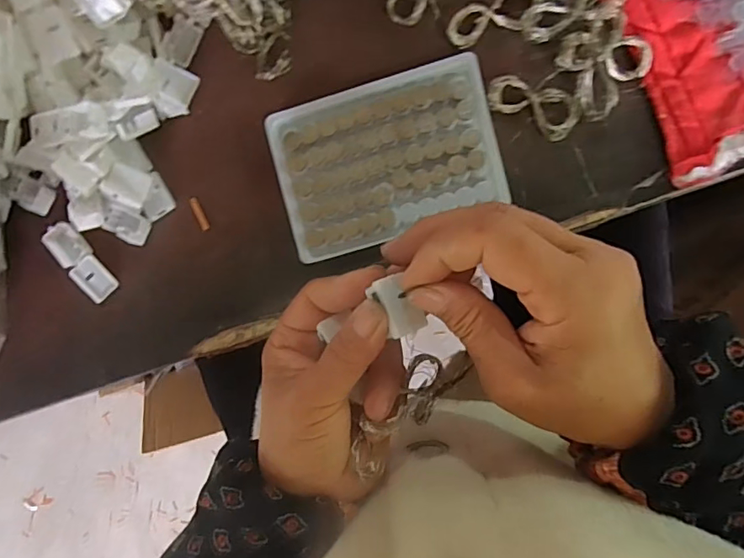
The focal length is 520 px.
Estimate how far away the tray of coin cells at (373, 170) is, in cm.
31.2
